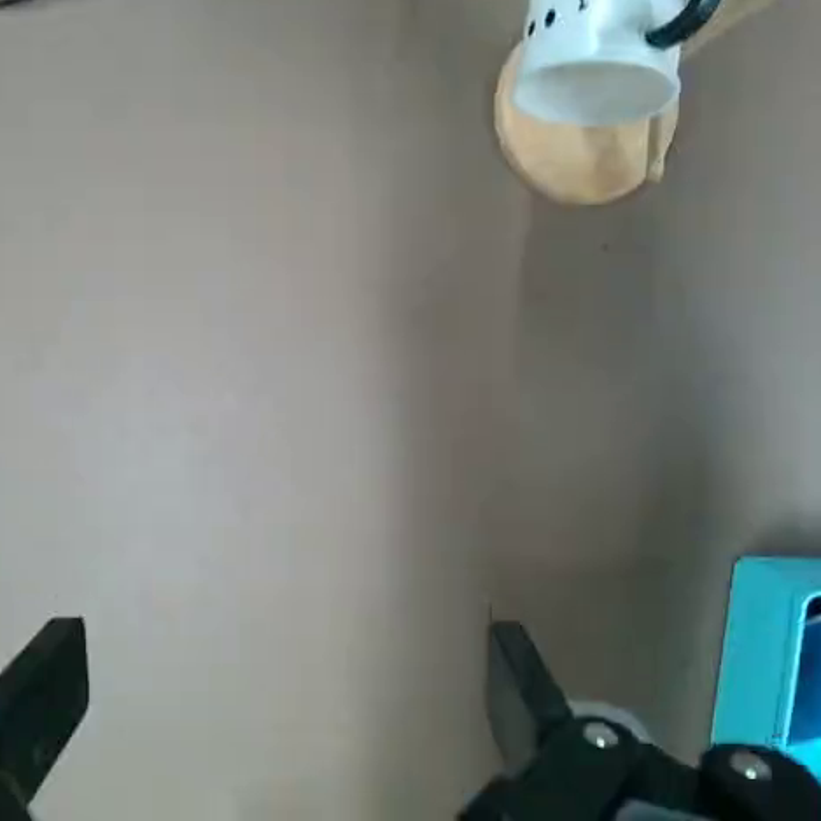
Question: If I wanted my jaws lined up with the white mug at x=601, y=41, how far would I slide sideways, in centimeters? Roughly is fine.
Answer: 15 centimeters to the right

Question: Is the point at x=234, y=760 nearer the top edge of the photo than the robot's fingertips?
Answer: no

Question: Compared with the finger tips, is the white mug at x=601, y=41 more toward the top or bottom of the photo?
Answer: top

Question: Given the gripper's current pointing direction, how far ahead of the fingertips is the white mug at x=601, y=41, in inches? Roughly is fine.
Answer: 9 inches

